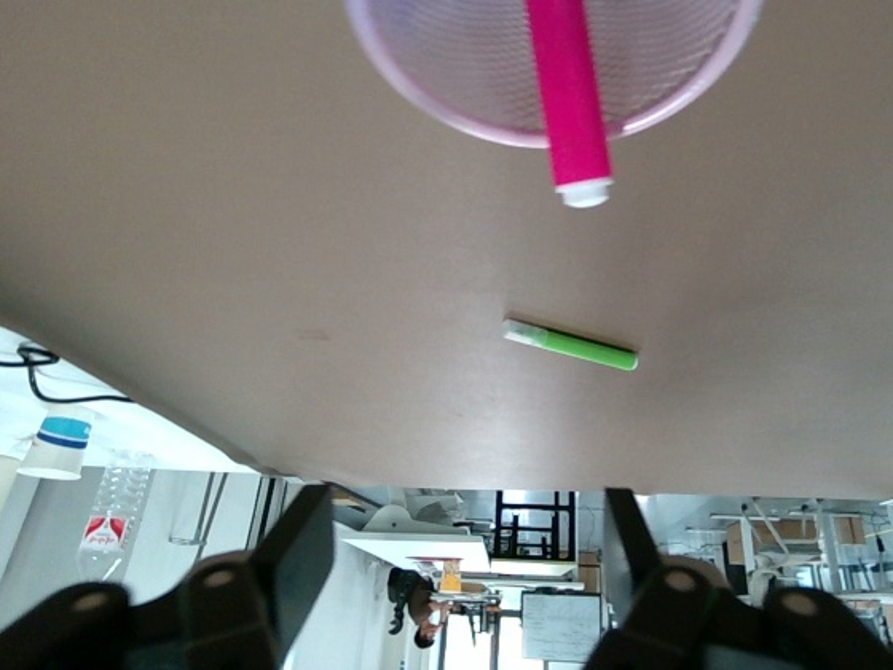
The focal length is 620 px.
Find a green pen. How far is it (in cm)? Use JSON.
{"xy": [565, 343], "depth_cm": 51.1}
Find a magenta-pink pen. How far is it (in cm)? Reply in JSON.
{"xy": [565, 64], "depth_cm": 14.8}
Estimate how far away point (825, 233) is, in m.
0.365
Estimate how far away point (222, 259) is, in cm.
42.4
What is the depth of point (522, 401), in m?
0.669
